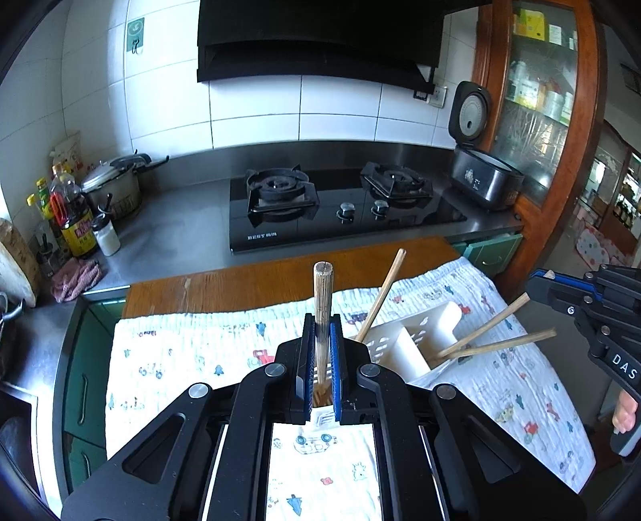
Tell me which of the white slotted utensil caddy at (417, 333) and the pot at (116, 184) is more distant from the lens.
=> The pot.
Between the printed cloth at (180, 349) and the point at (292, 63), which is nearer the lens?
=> The closer one is the printed cloth at (180, 349).
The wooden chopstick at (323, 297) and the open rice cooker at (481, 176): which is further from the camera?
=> Probably the open rice cooker.
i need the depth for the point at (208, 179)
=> Estimated at 821 mm.
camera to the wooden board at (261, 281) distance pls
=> It's roughly 462 mm from the lens.
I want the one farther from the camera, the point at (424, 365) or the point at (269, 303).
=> The point at (269, 303) is the farther one.
